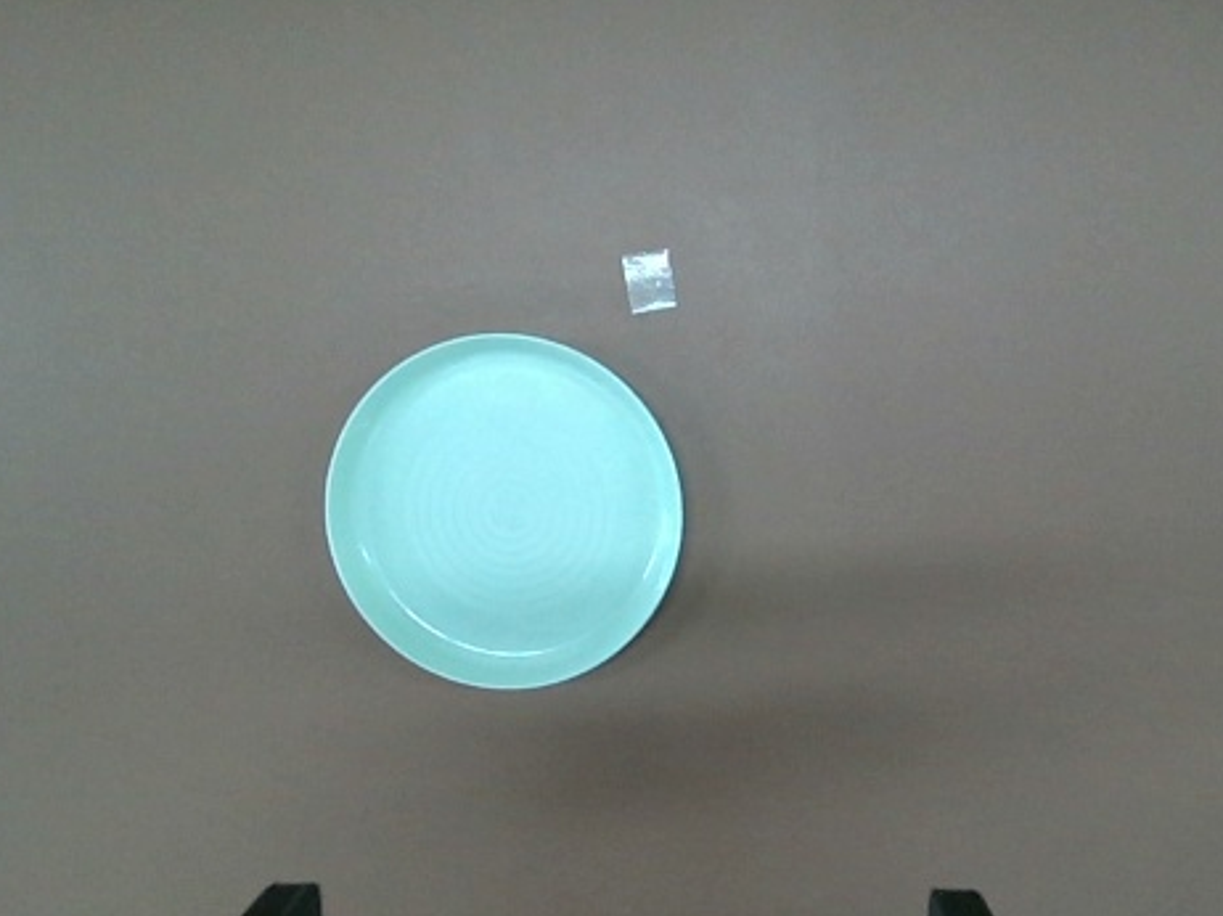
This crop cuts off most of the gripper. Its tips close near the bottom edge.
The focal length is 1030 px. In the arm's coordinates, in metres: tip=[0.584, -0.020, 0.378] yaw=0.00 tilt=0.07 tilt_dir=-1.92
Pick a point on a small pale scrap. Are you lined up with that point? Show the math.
Small pale scrap: pixel (647, 274)
Spot straight below the gripper: (692, 529)
Offset right in the image ≈ -0.020 m
Offset up in the image ≈ 0.133 m
Image right, in the arm's axes = (cos(yaw), sin(yaw)) = (cos(0.00), sin(0.00)) = (1.000, 0.000)
Image up, in the arm's axes = (-sin(yaw), cos(yaw)) = (0.000, 1.000)
Move = offset right × image right + offset up × image up = -0.020 × (1.000, 0.000) + 0.133 × (0.000, 1.000) = (-0.020, 0.133) m
Target = tip + move = (0.584, -0.020) + (-0.020, 0.133) = (0.564, 0.113) m
Length of the move = √((-0.020)² + 0.133²) = 0.134 m
Lined up (within 0.02 m)? 0.134 ≥ 0.02, so no
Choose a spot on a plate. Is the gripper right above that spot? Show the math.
Plate: pixel (506, 512)
Spot straight below the gripper: (692, 529)
Offset right in the image ≈ -0.097 m
Offset up in the image ≈ 0.012 m
Image right, in the arm's axes = (cos(yaw), sin(yaw)) = (cos(0.00), sin(0.00)) = (1.000, 0.000)
Image up, in the arm's axes = (-sin(yaw), cos(yaw)) = (0.000, 1.000)
Move = offset right × image right + offset up × image up = -0.097 × (1.000, 0.000) + 0.012 × (0.000, 1.000) = (-0.097, 0.012) m
Target = tip + move = (0.584, -0.020) + (-0.097, 0.012) = (0.487, -0.008) m
Length of the move = √((-0.097)² + 0.012²) = 0.098 m
Lined up (within 0.02 m)? 0.098 ≥ 0.02, so no
